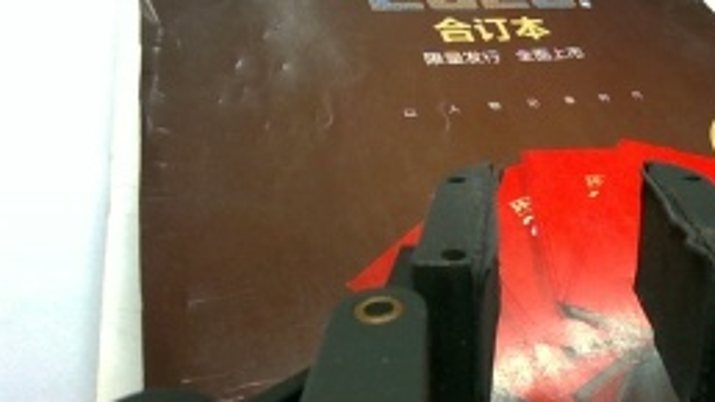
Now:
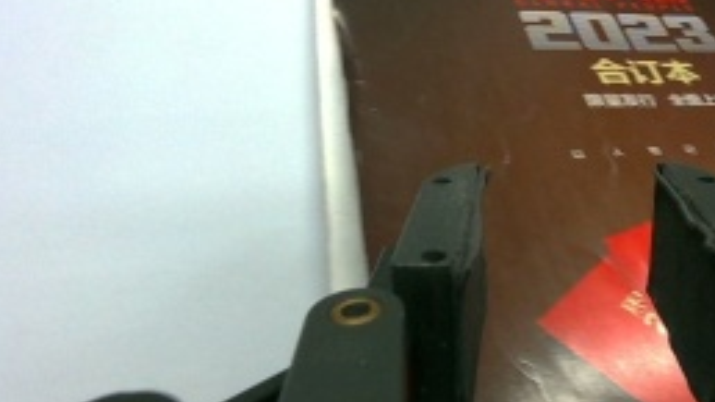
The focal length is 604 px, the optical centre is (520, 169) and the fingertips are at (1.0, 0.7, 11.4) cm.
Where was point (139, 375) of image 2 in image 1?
out of view
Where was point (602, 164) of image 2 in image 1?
[435, 122]
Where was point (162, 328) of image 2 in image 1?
out of view
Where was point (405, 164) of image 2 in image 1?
[210, 130]
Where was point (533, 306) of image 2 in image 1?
[346, 267]
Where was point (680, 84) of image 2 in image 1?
[529, 40]
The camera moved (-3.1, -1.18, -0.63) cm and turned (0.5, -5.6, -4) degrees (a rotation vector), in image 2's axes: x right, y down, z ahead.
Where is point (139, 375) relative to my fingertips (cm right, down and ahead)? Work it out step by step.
Match in image 1: out of view, so can't triangulate
Depth ≈ 11.9 cm
Right of the camera = (x − centre x) × depth ÷ focal length = (139 − 520) × 11.9 ÷ 604 = -7.5 cm
Down from the camera = (y − centre y) × depth ÷ focal length = (375 − 169) × 11.9 ÷ 604 = 4.1 cm
Offset = (right, down, depth) − fingertips = (-7.5, 4.1, 11.9) − (1.0, 0.7, 11.4) = (-8.5, 3.4, 0.5) cm
Between the fingers? no
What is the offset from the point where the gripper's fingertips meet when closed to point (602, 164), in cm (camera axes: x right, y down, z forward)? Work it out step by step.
Match in image 1: (435, 122)
Lens distortion: small
Corrected for the turn = (435, 122) rotated by (-0.5, 5.6, 4) degrees = (498, 124)
Parallax in x = 498 − 602 = -104 px
Pixels from centre = 498 − 520 = -22 px
Depth = (focal length × move right − pixels from centre × move ahead) ÷ parallax = (604 × (-3.1) − (-22) × (-0.63)) ÷ (-104) = (-1872.4 − 13.86) ÷ (-104) = -1886.26 ÷ (-104) = 18.1 cm
Right of the camera = (x − centre x) × depth ÷ focal length = (602 − 520) × 18.1 ÷ 604 = 2.5 cm
Down from the camera = (y − centre y) × depth ÷ focal length = (164 − 169) × 18.1 ÷ 604 = -0.1 cm
Offset = (right, down, depth) − fingertips = (2.5, -0.1, 18.1) − (1.0, 0.7, 11.4) = (1.5, -0.8, 6.7) cm
Between the fingers? no
